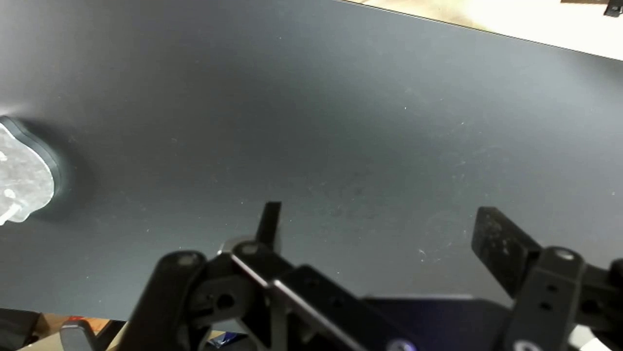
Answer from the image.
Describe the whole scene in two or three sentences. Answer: A black gripper with its fingers apart is seen at the bottom of the view, over a mostly bare dark grey surface. At the left edge, part of a pale, shiny object with a rounded, wavy outline is visible. Beyond the surface there is a bright, light-coloured area at the top right and some clutter at the bottom left.
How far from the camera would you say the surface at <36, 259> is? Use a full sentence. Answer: The picture puts the surface at <36, 259> at a depth of 68.9cm.
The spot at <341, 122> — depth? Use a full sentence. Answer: As far as I can tell, the spot at <341, 122> is 56.2cm from the camera.
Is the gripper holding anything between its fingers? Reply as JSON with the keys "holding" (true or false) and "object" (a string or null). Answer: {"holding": false, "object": null}
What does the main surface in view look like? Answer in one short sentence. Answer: It is a smooth, flat, dark grey surface with a few light specks and smudges.
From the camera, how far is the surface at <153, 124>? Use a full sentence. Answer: Measured from the camera, the surface at <153, 124> is 55.9cm away.
